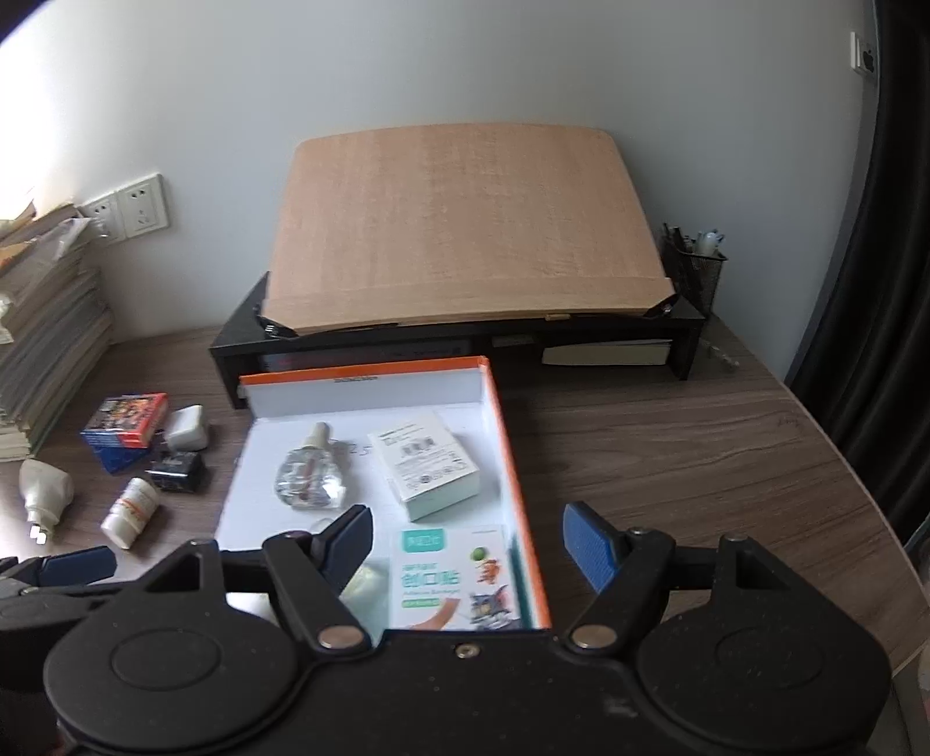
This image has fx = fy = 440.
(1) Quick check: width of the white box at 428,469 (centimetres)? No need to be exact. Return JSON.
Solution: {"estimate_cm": 6}
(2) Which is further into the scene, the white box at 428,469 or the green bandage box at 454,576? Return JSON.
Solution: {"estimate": "white box"}
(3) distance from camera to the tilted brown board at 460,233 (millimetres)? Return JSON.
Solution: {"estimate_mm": 389}
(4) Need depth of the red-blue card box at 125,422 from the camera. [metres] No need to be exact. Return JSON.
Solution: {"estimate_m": 0.31}
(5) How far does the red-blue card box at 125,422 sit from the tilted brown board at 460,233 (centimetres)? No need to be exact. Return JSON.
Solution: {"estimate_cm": 37}
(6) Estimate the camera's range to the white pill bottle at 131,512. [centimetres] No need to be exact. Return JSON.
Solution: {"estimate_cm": 26}
